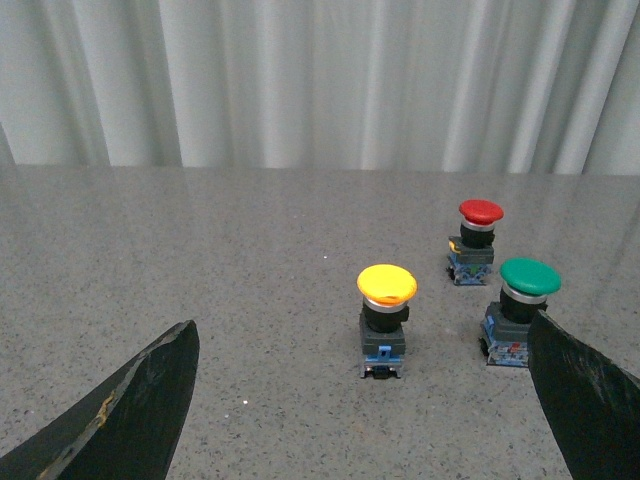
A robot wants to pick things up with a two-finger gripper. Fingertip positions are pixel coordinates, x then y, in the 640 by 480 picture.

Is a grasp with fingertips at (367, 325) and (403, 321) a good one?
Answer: No

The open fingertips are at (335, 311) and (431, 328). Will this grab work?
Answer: Yes

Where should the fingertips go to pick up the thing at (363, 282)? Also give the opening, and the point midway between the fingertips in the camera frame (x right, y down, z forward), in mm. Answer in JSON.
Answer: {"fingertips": [[340, 311], [426, 323]], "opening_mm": 58, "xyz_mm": [43, 48, 270]}

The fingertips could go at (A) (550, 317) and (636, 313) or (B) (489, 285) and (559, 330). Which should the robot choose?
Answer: B

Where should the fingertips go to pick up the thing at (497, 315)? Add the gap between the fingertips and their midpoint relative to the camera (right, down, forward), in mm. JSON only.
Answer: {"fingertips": [[480, 307], [559, 307]], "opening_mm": 57, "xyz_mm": [142, 44, 280]}

